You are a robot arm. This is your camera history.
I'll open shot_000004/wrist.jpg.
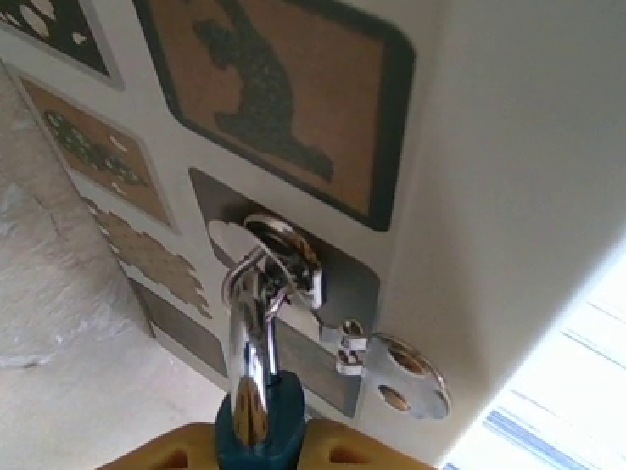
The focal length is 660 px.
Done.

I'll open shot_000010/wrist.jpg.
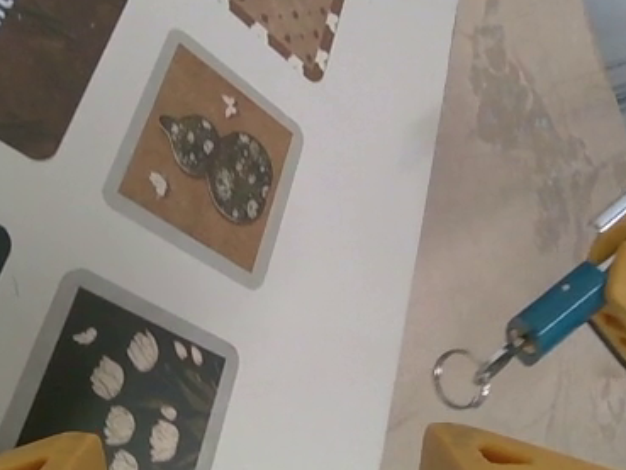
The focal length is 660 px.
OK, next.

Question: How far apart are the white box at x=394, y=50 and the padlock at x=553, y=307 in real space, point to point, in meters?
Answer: Roughly 0.078 m in a straight line.

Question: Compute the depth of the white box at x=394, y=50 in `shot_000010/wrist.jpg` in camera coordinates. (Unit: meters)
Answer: Roughly 0.177 m from the viewpoint.

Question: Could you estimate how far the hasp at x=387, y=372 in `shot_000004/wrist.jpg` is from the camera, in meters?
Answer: I'd estimate 0.101 m.

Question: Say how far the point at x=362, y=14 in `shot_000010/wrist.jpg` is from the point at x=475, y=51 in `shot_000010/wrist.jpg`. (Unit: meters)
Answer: approx 0.250 m

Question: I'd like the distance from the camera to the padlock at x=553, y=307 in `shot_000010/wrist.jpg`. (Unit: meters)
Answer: The padlock at x=553, y=307 in `shot_000010/wrist.jpg` sits about 0.173 m away.

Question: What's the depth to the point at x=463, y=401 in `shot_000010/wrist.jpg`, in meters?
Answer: I'd say 0.334 m.

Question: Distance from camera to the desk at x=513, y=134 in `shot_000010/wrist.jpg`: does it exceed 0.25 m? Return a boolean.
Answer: True

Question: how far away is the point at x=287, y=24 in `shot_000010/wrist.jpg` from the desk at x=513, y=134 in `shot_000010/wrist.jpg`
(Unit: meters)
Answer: Roughly 0.300 m in a straight line.

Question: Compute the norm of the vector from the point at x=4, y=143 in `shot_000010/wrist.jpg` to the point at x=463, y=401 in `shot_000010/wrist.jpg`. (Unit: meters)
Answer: roughly 0.284 m

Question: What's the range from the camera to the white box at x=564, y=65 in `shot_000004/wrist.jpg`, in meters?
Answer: It's about 0.045 m away.

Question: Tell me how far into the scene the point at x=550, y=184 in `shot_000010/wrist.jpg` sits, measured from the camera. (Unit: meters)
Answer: Looks like 0.445 m.

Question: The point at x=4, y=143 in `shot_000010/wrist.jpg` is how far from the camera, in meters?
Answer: Close to 0.095 m.

